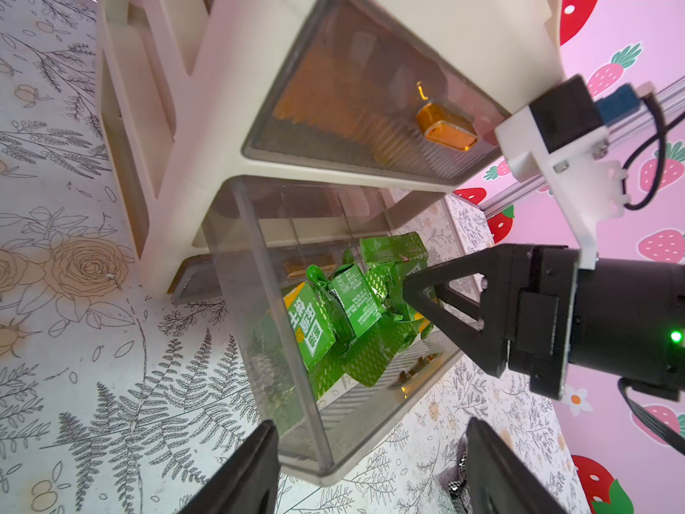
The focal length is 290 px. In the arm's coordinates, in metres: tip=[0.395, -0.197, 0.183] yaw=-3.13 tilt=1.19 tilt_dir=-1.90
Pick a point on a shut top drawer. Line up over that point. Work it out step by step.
Shut top drawer: at (354, 97)
Where the gripper would land: (313, 439)
Offset right in the image: about -0.040 m (measured in the arm's xy plane; from this camera angle, the point appears right of the landing spot)
Offset up in the image: about 0.095 m
Image right, in the arm's axes = (cos(yaw), sin(yaw)) = (cos(-3.13), sin(-3.13)) = (-1.000, -0.012)
Image up, in the arm's axes = (-sin(yaw), cos(yaw)) = (0.012, -1.000)
Move = offset right * image right + offset up * image up = -0.040 * (-1.000, -0.012) + 0.095 * (0.012, -1.000) = (0.041, -0.095) m
New position = tip + move = (0.395, -0.197) + (0.041, -0.095) = (0.436, -0.292) m
Length of the move = sqrt(0.041^2 + (-0.095)^2) = 0.103 m
Lined up before the move (within 0.02 m)? 0.103 >= 0.02, so no
